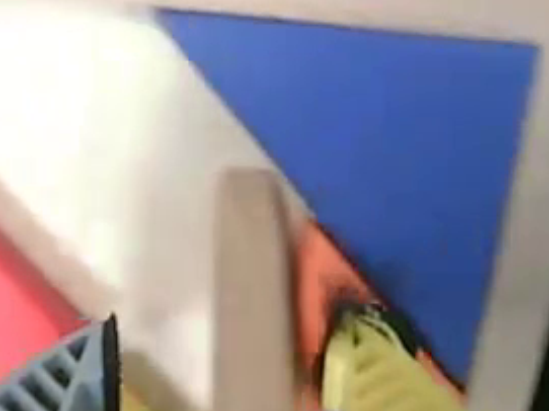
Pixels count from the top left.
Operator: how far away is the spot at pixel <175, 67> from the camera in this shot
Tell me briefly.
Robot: Maybe 11.2 centimeters.
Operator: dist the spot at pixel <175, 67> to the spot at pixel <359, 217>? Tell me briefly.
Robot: Roughly 3.1 centimeters.
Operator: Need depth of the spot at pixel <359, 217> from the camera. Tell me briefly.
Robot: The depth is 12.0 centimeters.
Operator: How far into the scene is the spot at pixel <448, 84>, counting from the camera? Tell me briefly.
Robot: I'd estimate 11.4 centimeters.
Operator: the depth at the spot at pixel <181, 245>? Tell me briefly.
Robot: I'd say 12.0 centimeters.
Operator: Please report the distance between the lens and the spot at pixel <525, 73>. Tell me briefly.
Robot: Its depth is about 11.4 centimeters.
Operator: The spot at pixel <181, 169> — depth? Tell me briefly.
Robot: Approximately 11.7 centimeters.
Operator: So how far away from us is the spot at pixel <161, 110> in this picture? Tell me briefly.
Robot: It's roughly 11.3 centimeters from the lens.
